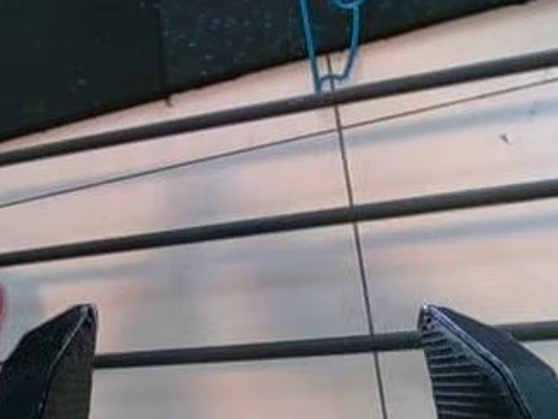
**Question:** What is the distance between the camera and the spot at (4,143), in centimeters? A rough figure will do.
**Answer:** 89 cm

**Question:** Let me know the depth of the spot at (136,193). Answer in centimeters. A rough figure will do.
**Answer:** 83 cm

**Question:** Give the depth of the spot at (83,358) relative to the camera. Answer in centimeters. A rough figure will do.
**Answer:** 10 cm

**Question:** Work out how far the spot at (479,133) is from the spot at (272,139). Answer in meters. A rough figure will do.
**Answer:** 0.22 m

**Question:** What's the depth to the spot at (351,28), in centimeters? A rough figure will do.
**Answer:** 81 cm

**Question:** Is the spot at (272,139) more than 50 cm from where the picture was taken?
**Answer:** Yes

